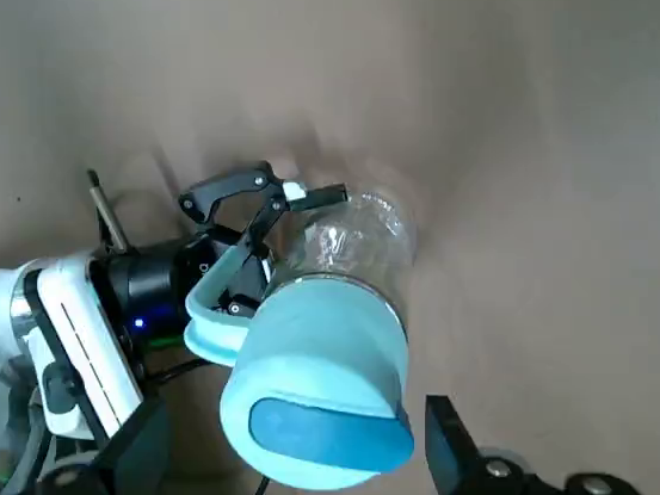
[request] Is the spot at (x=179, y=309) more distant from the camera than 4.6 inches?
A. Yes
B. No
[reply] A. Yes
[request] camera to the spot at (x=420, y=350) distance pls
A. 14 inches
B. 7 inches
C. 29 inches
D. 3 inches
[reply] A. 14 inches
[request] depth from camera for the spot at (x=55, y=220)
A. 32 inches
B. 69 inches
C. 15 inches
D. 152 inches
[reply] C. 15 inches
[request] Which is farther from the spot the photo was taken from, the spot at (x=108, y=445) or the spot at (x=358, y=433)?
A. the spot at (x=358, y=433)
B. the spot at (x=108, y=445)
[reply] A. the spot at (x=358, y=433)
[request] If you measured from the camera, would the spot at (x=578, y=98) or the light-blue lid @ (x=318, y=364) be closer?
A. the light-blue lid @ (x=318, y=364)
B. the spot at (x=578, y=98)
[reply] A. the light-blue lid @ (x=318, y=364)
[request] Can you tell how far the spot at (x=244, y=117) is from the camera?
A. 7 inches
B. 13 inches
[reply] B. 13 inches
